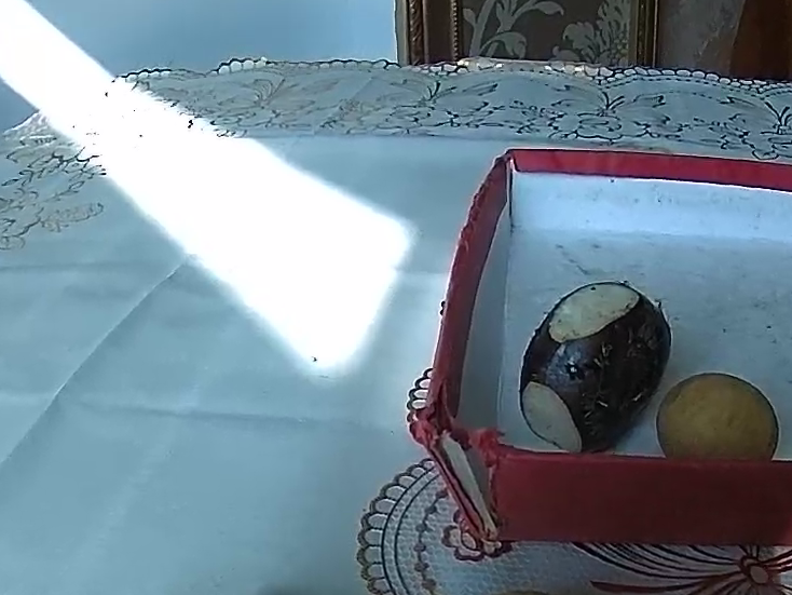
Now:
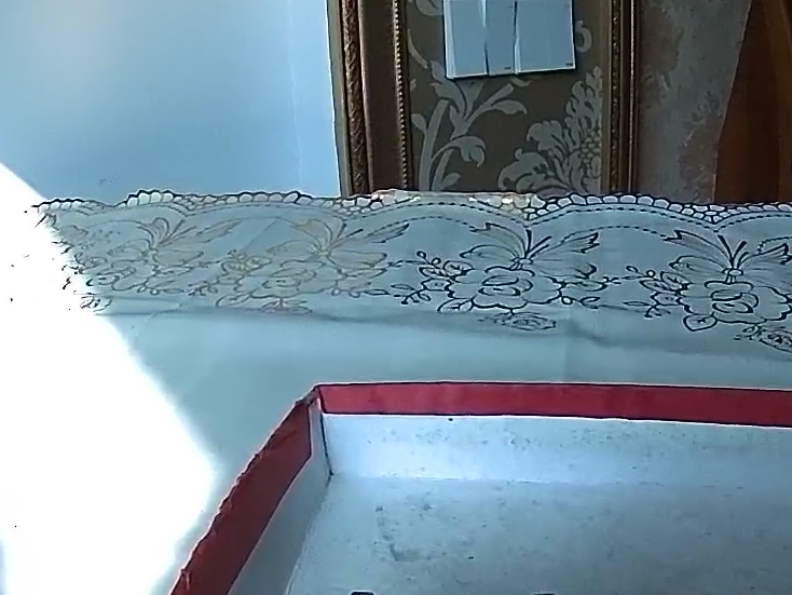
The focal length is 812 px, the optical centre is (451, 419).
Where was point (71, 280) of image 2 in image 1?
[194, 121]
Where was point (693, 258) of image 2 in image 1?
[747, 116]
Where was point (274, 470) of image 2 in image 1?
[491, 200]
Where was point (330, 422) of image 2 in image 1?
[518, 180]
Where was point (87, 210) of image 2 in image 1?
[179, 76]
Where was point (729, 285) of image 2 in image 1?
[782, 135]
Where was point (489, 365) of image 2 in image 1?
hidden
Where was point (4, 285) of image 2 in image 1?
[126, 128]
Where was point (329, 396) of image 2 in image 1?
[519, 158]
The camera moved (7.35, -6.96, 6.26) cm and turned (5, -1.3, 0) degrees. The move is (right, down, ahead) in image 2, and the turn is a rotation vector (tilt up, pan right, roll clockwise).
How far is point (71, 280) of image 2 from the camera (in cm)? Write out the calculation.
Match in image 1: (194, 121)
Lens distortion: too large to triangulate
Depth ≈ 46.0 cm
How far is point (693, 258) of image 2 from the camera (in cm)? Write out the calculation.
Match in image 1: (747, 116)
Lens distortion: too large to triangulate
Depth ≈ 45.1 cm
